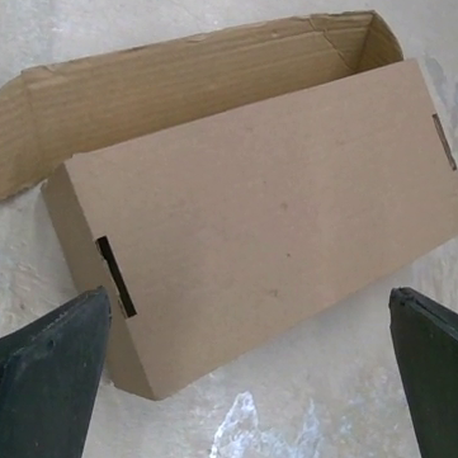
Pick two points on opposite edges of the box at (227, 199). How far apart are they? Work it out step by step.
Actual size ~ 13.1 cm
Opposite edges: (144, 47), (295, 322)
Size in the image = sqrt((295 - 144)**2 + (322 - 47)**2) = 314 px
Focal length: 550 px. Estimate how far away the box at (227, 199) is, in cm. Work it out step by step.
Distance from the camera = focal length * actual size / size in the image = 550 * 13.1 / 314 = 22.9 cm
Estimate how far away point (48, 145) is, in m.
0.229
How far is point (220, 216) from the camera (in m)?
0.215
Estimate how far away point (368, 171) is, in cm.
25.2
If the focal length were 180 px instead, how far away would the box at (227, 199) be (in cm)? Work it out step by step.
Distance from the camera = focal length * actual size / size in the image = 180 * 13.1 / 314 = 7.5 cm
